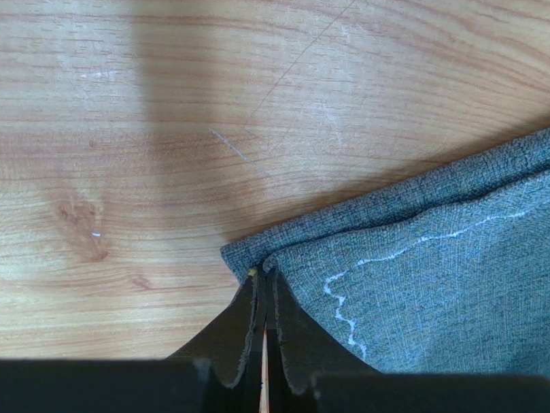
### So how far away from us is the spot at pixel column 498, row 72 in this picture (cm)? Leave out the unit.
12.9

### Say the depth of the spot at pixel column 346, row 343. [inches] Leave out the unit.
7.9

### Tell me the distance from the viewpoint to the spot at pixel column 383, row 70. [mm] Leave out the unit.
123

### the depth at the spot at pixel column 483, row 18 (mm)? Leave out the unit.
119

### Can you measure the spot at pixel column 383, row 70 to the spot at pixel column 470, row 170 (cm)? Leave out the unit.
5.0

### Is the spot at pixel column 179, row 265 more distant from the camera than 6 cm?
yes

